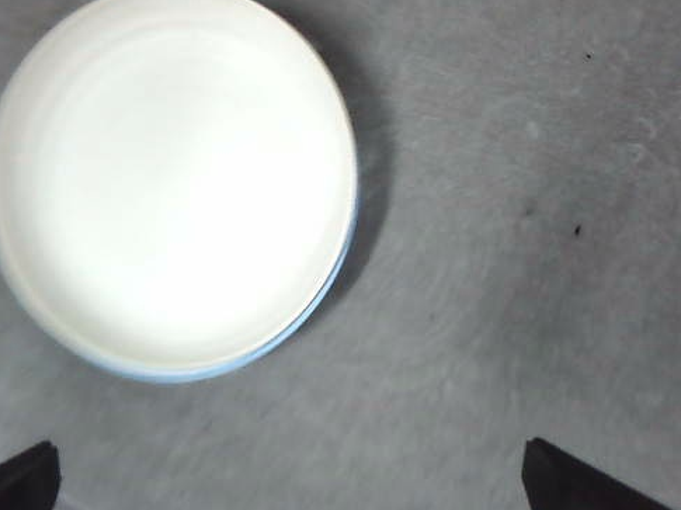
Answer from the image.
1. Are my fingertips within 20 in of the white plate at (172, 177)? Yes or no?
Yes.
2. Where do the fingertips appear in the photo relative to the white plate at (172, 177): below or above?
Below.
